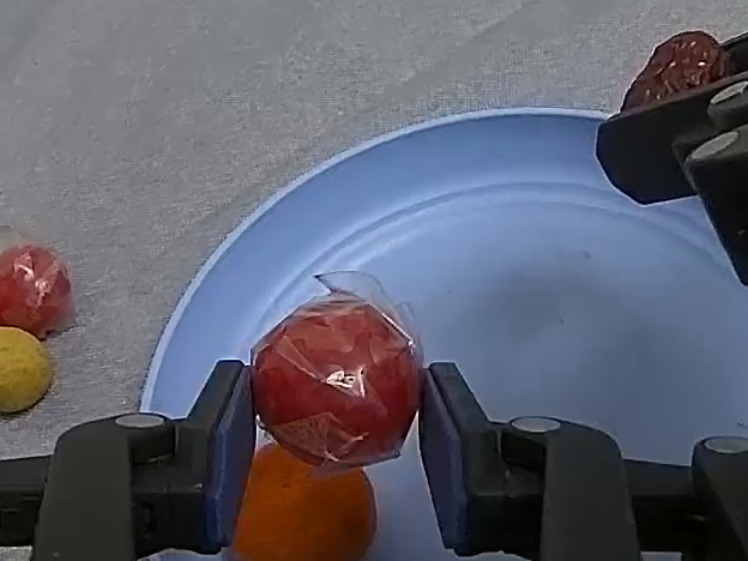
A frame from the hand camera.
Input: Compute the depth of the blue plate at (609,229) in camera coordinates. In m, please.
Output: Its depth is about 0.260m.
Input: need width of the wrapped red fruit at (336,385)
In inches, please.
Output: I'd say 1.1in.
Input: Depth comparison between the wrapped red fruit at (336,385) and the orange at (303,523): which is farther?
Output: The orange is further.
